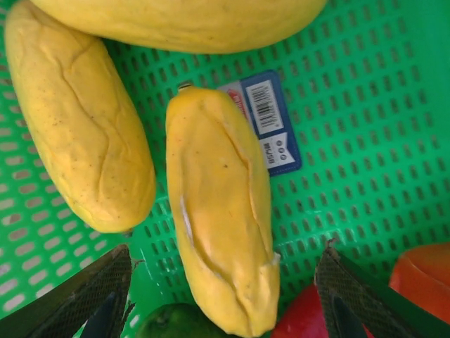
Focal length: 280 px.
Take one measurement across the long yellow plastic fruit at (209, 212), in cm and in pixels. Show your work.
True size ≈ 4.5 cm
Edge pixels: (173, 217), (271, 205)
Apparent size = √((271 − 173)² + (217 − 205)²) = 99 px
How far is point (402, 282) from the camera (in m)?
0.123
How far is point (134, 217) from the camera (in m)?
0.127
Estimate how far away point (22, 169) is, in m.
0.131
